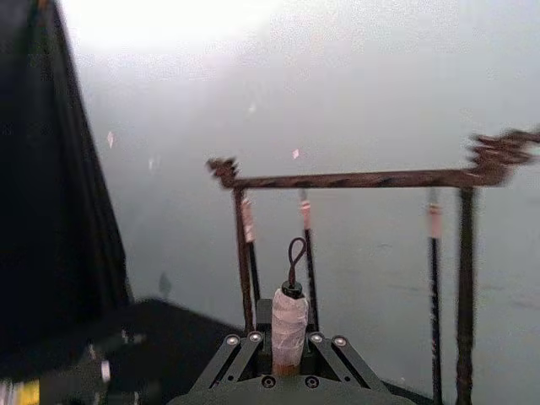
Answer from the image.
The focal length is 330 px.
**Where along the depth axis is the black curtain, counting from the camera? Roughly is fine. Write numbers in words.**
Ninety-one centimetres

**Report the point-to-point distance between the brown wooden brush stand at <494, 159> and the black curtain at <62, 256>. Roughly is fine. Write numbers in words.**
One hundred one centimetres

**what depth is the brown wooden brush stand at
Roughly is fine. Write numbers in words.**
Twenty-three centimetres

